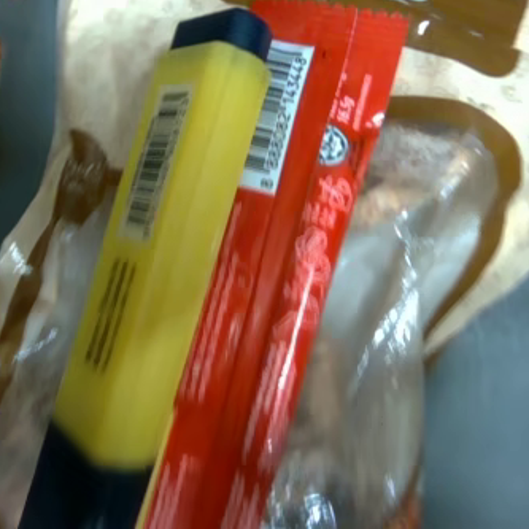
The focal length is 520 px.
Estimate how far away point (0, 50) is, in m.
0.125
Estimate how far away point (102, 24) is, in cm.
12.7
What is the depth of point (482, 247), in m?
0.117
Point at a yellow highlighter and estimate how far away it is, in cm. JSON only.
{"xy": [212, 77], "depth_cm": 9.3}
